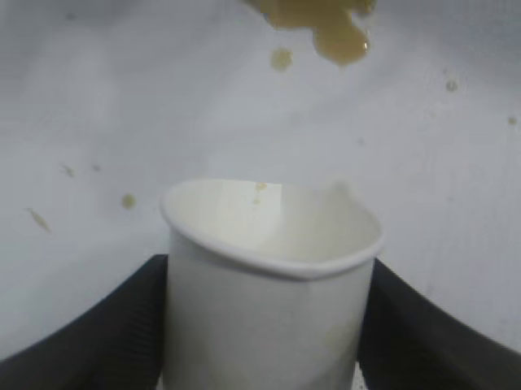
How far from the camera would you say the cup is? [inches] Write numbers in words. four inches
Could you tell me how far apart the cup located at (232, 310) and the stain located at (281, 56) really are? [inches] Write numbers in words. six inches
